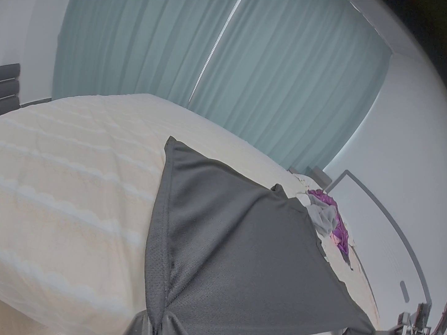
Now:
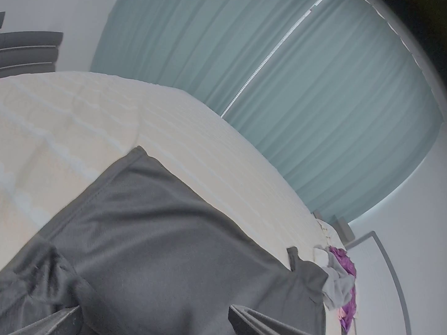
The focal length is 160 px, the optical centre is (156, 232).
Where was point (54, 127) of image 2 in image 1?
[107, 143]
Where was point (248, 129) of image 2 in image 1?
[213, 112]
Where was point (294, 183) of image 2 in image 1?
[265, 149]
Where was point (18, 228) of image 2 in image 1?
[140, 203]
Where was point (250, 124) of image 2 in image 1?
[214, 108]
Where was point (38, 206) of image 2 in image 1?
[142, 190]
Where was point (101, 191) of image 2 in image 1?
[169, 177]
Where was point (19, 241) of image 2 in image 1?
[146, 209]
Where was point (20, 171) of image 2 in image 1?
[115, 173]
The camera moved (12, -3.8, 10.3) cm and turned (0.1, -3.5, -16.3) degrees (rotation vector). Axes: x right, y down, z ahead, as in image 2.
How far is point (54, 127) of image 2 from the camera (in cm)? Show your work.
Same point in image 1: (107, 143)
Lens distortion: too large to triangulate
Estimated depth ≈ 17.8 cm
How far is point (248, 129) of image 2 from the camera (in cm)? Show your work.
Same point in image 1: (213, 112)
Lens distortion: too large to triangulate
Estimated depth ≈ 109.3 cm
